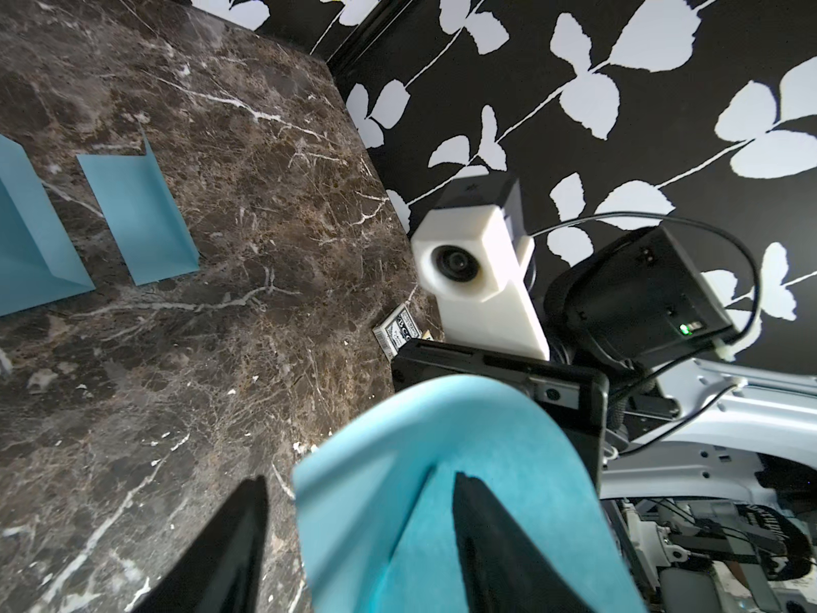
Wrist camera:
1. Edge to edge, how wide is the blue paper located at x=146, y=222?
I'd say 6.3 cm.
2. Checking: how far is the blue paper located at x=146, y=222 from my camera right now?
Estimated at 32.2 cm.
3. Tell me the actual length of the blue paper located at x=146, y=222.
Looks like 11.9 cm.
